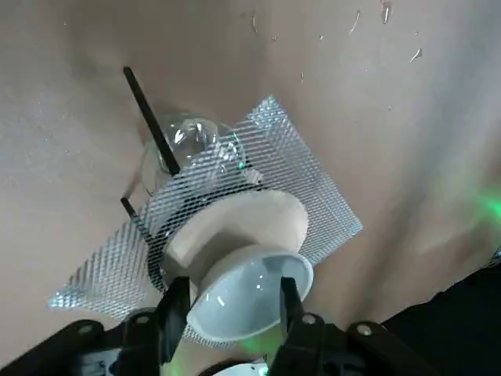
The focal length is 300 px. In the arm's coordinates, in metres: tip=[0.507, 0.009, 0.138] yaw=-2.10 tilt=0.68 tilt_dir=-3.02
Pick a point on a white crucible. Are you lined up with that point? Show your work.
White crucible: pixel (234, 292)
Going straight down, the gripper lands at: (235, 290)
Offset right in the picture: about -0.003 m
Offset up in the picture: about 0.009 m
Picture right, in the arm's axes = (cos(yaw), sin(yaw)) = (cos(-2.10), sin(-2.10)) = (-0.505, -0.863)
Picture up, in the arm's axes = (-sin(yaw), cos(yaw)) = (0.863, -0.505)
Move = offset right * picture right + offset up * picture up = -0.003 * (-0.505, -0.863) + 0.009 * (0.863, -0.505) = (0.009, -0.002) m
Target = tip + move = (0.507, 0.009) + (0.009, -0.002) = (0.516, 0.007) m
Length of the move = sqrt(0.009^2 + (-0.002)^2) = 0.009 m
Lined up (within 0.02 m)? 0.009 < 0.02, so yes
